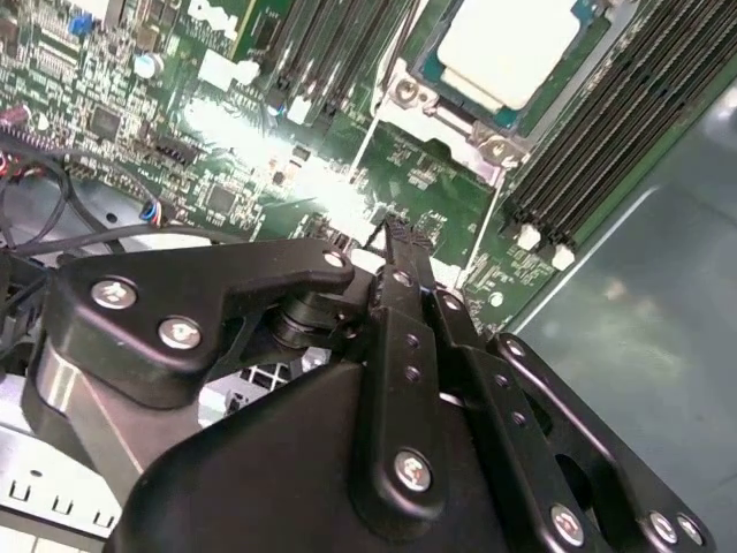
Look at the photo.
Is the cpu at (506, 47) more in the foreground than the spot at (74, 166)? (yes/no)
yes
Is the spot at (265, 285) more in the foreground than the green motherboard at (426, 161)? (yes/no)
yes
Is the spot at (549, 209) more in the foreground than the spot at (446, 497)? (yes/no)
no
